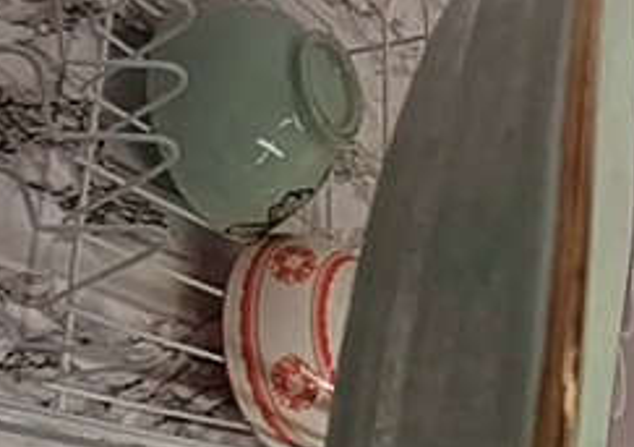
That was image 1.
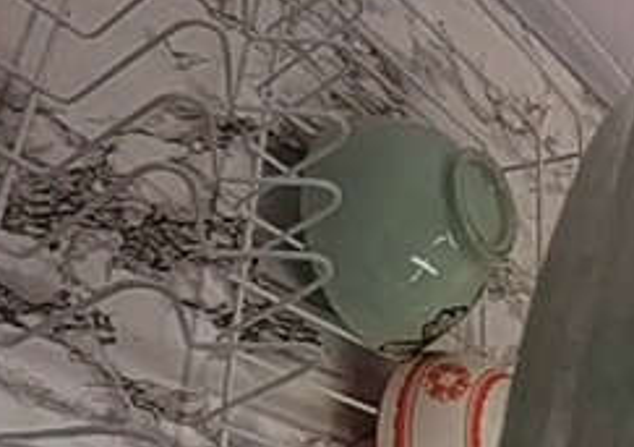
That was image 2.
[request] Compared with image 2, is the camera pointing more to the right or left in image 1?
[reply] Right
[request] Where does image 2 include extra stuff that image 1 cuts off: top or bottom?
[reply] Top
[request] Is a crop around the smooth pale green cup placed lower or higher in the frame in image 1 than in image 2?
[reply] Higher
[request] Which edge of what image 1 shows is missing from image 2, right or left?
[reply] Right
